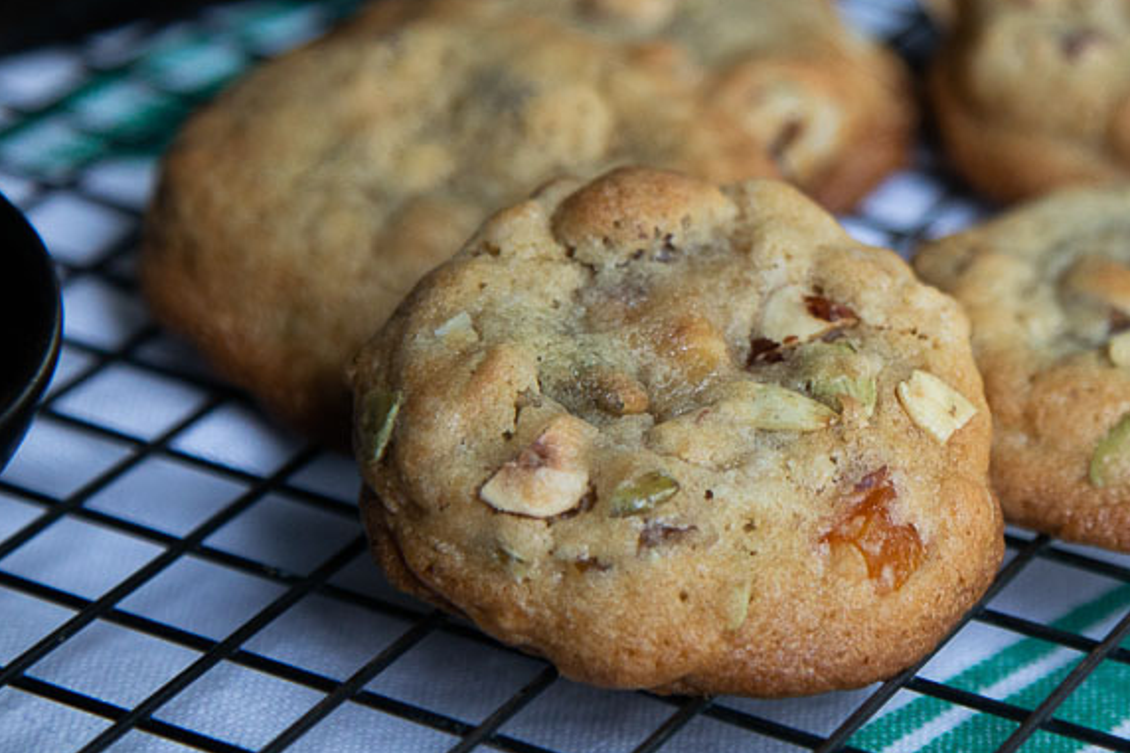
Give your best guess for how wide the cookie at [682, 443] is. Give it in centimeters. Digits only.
7.5

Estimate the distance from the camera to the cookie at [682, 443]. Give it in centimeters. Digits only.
40.1

